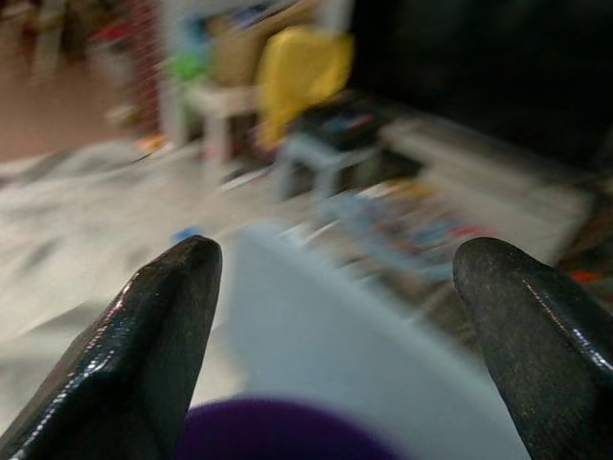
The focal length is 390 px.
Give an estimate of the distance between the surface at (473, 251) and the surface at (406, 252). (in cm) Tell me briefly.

The surface at (473, 251) and the surface at (406, 252) sit about 105.4 cm from each other.

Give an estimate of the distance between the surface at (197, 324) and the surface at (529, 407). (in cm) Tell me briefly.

The surface at (197, 324) and the surface at (529, 407) sit about 6.5 cm from each other.

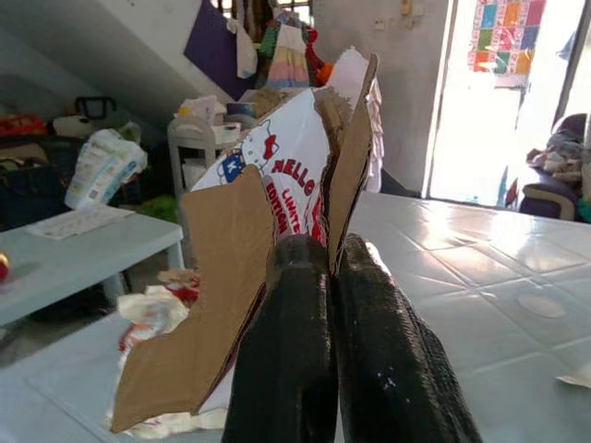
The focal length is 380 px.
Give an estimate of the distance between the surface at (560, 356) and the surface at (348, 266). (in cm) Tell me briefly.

The surface at (560, 356) and the surface at (348, 266) sit about 35.4 cm from each other.

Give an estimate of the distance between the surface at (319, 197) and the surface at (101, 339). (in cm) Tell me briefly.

The surface at (319, 197) and the surface at (101, 339) sit about 30.2 cm from each other.

